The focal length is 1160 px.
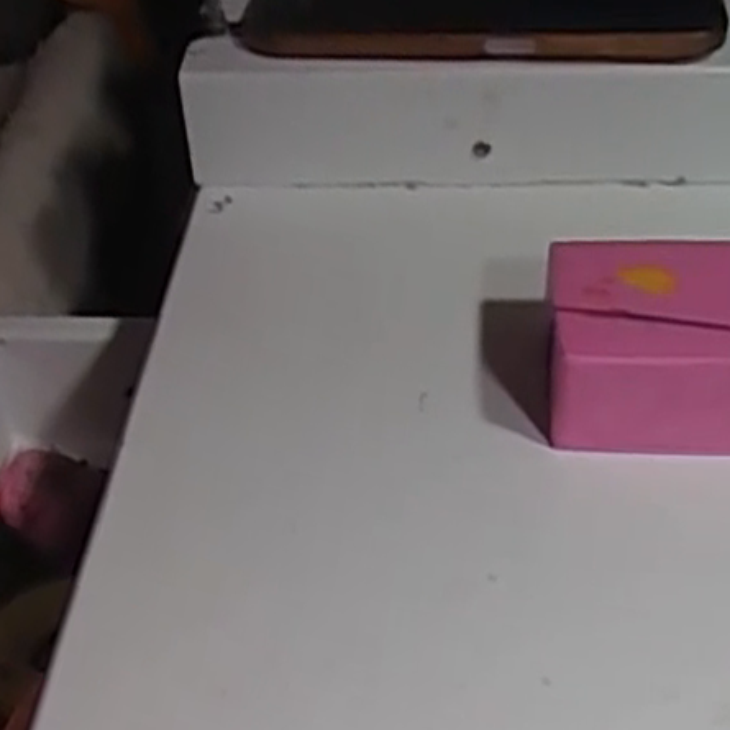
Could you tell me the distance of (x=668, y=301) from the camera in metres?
0.296

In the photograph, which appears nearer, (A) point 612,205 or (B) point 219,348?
(B) point 219,348

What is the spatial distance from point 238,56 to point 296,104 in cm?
2.7

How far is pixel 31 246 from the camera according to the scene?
1.789 ft

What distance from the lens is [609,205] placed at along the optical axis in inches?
16.16

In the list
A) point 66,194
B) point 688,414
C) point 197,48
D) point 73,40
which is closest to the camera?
point 688,414

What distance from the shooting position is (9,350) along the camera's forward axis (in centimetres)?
43.8

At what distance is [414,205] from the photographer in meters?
0.409

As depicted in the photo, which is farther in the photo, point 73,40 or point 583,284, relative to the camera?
point 73,40

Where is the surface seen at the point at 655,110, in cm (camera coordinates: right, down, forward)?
(9.6, -8.4, 38.2)

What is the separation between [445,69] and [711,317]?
0.137 metres

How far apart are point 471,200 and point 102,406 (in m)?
0.164

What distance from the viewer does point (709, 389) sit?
0.952 ft

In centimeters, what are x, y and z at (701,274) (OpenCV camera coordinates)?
(9.0, -2.4, 30.9)

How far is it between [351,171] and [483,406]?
0.390 feet

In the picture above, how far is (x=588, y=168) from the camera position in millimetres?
398

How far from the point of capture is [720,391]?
290 millimetres

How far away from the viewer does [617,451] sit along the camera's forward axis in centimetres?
30.9

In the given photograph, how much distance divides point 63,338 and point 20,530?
0.072 m

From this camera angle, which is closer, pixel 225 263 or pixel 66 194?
pixel 225 263

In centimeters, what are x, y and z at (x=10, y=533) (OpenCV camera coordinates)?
(-12.7, 6.1, 41.5)

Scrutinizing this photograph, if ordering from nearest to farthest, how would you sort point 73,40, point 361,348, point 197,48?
point 361,348 → point 197,48 → point 73,40
